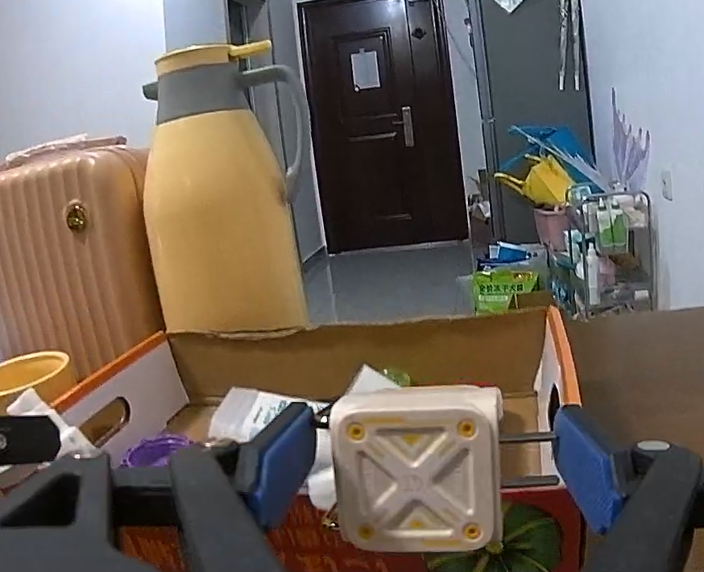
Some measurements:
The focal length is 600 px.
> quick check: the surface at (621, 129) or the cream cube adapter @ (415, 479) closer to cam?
cream cube adapter @ (415, 479)
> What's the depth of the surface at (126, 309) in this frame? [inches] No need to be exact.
21
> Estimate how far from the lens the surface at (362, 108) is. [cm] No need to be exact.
459
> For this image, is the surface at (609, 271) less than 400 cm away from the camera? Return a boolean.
true
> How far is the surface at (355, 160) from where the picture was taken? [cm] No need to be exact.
469
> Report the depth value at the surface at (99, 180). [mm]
510
